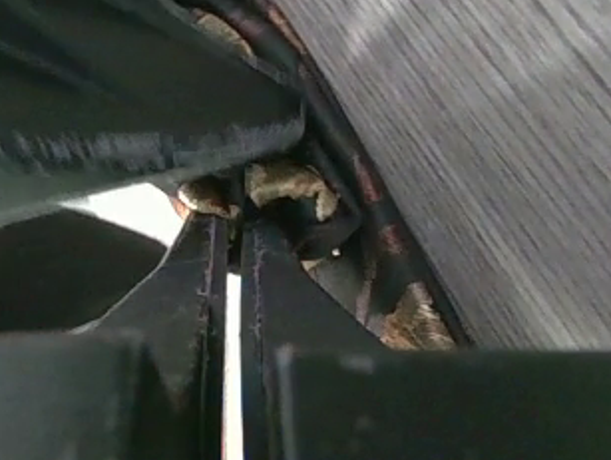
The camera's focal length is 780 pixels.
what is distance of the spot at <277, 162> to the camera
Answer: About 14.1 centimetres.
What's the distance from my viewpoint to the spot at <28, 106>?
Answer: About 10.0 centimetres.
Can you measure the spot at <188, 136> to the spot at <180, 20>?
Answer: About 2.5 centimetres.
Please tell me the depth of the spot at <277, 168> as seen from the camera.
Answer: About 14.0 centimetres.
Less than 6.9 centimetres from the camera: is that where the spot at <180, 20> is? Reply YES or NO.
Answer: NO.
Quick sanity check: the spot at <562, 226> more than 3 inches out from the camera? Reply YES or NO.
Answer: YES.
